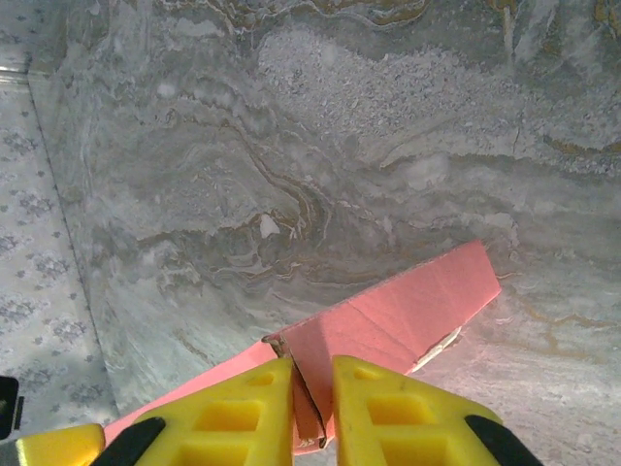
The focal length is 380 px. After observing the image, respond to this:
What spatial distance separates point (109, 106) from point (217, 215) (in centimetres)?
24.1

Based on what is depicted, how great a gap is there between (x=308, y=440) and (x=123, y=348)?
572mm

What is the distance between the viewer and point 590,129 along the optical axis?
0.146 metres

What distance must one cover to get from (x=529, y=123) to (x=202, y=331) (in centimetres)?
34.2

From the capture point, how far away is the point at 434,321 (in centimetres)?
13.8

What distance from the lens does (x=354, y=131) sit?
220 mm

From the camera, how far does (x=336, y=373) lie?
0.274ft

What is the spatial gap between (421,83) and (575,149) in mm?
76

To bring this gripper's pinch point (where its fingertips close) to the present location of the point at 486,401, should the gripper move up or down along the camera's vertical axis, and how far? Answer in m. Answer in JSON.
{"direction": "down", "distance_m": 0.051}

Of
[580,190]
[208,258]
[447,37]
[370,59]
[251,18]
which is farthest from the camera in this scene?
[208,258]

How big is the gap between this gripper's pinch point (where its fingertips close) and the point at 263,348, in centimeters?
1.8

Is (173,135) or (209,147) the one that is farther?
(173,135)

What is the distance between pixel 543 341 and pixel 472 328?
0.032 m

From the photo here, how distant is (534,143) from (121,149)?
1.428 feet

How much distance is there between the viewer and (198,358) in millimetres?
407

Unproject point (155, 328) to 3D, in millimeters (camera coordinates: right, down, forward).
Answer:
(-196, 119, 472)

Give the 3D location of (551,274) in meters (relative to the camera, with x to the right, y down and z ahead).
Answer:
(0.104, 0.018, 0.164)

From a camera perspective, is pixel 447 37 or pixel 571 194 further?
pixel 447 37

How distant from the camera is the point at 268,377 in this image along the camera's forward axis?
8.1cm

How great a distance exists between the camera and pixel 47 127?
645 mm

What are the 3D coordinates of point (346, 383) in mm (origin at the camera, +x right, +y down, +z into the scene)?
(7, 30, 76)

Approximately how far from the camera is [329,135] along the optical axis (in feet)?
0.766

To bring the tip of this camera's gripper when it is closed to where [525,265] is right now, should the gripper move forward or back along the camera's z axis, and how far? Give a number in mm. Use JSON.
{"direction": "forward", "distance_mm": 77}

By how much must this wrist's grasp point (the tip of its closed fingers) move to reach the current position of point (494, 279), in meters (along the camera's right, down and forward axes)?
(0.085, -0.014, 0.085)

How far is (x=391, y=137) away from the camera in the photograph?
20.5cm

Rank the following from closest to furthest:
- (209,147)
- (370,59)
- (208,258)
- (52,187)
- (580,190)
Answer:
(580,190)
(370,59)
(209,147)
(208,258)
(52,187)

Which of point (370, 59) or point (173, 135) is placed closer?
point (370, 59)
